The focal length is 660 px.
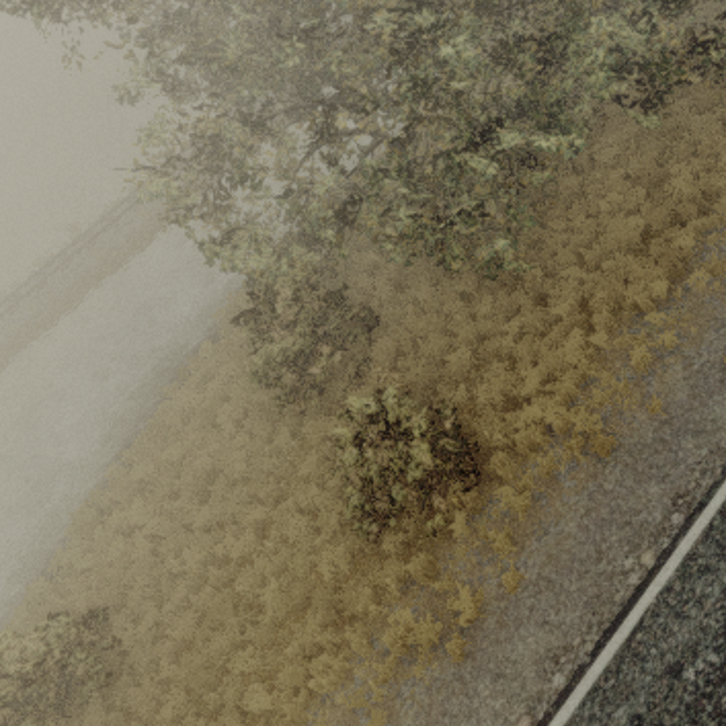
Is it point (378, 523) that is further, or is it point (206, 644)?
point (206, 644)

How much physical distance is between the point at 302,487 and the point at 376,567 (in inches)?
117

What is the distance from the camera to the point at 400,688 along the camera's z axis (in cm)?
1140

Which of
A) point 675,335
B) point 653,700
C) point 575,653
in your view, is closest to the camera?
point 653,700

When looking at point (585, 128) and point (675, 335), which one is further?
point (585, 128)

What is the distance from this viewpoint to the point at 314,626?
42.6 ft

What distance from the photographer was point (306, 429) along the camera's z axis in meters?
16.3

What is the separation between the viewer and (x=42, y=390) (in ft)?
91.9

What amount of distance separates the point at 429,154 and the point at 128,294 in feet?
61.5

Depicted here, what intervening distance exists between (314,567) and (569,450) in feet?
19.0

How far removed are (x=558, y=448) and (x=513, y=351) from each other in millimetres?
2541

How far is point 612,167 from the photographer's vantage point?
15.9m

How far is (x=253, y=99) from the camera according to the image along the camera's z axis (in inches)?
588

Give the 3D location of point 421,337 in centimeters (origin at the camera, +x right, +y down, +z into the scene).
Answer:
(154, -71, 1641)

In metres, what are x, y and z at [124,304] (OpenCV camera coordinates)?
(-9.56, -2.64, 28.87)

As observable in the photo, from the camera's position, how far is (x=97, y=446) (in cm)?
2264

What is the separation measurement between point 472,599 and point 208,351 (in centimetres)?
1307

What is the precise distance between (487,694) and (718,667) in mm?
3489

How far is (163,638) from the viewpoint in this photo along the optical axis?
1522 cm

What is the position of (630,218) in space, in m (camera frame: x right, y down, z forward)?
(6.08, -3.28, 13.84)

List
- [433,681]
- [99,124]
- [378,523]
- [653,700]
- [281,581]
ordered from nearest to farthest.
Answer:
[653,700], [433,681], [378,523], [281,581], [99,124]

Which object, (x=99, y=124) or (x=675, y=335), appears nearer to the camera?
(x=675, y=335)
